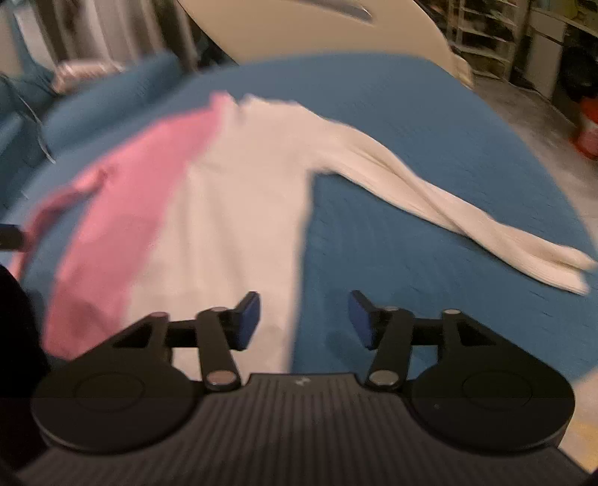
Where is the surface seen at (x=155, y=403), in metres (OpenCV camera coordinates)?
(-0.032, 0.034, 0.046)

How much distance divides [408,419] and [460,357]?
26 millimetres

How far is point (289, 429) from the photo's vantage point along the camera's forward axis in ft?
0.145

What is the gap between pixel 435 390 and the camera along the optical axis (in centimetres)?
5.1

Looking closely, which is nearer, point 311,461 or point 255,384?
point 311,461

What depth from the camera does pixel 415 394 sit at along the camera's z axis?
0.168ft

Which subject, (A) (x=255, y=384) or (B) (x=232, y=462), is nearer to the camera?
(B) (x=232, y=462)

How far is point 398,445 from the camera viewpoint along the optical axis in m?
0.039

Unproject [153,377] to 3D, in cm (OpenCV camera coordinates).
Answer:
(-3.7, 3.2, 5.4)

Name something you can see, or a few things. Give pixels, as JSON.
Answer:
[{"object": "white sleeve", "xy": [486, 228]}]

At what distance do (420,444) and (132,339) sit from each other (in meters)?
0.086

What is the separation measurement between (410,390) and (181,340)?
72 millimetres

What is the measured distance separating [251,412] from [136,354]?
37 mm

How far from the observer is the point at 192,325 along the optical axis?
0.284ft

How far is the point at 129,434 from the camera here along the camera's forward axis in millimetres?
36

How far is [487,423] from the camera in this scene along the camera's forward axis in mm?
38

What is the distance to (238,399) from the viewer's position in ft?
0.170
